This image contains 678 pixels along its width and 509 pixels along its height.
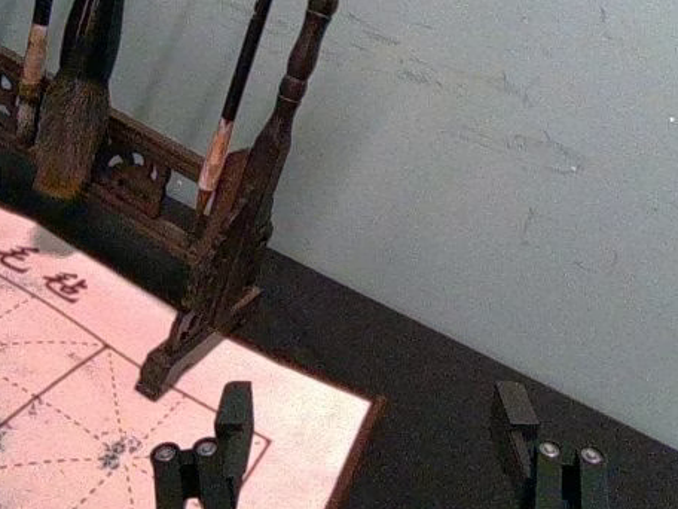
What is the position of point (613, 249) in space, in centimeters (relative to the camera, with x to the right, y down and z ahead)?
(17.9, -0.4, 37.9)

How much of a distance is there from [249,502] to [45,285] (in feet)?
0.555

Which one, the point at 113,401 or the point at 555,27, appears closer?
the point at 113,401

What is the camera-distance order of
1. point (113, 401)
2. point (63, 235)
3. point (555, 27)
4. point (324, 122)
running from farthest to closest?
point (324, 122), point (63, 235), point (555, 27), point (113, 401)

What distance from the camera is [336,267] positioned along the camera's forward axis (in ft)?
1.448

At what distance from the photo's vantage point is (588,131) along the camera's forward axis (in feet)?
1.173

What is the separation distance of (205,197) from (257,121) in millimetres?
148

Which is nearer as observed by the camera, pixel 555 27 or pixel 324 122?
pixel 555 27

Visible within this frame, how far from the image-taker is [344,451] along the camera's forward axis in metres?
0.307

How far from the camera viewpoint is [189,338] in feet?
1.006

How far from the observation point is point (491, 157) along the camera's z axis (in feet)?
1.248

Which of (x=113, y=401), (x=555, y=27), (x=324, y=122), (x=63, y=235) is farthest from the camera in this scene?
(x=324, y=122)

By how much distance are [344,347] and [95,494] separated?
0.173 metres

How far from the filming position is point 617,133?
1.157 feet

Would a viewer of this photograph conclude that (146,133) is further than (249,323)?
No

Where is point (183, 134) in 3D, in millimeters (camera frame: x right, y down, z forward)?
(-119, -92, 444)

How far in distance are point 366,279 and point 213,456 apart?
305 mm

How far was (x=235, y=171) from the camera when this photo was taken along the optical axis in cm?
28.7

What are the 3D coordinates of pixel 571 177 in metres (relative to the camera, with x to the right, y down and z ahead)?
(0.149, -0.049, 0.370)

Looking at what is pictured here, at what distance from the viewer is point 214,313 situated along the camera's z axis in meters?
0.317

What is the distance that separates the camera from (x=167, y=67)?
428mm

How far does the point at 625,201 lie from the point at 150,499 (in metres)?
0.315

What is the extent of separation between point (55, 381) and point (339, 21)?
0.888 ft
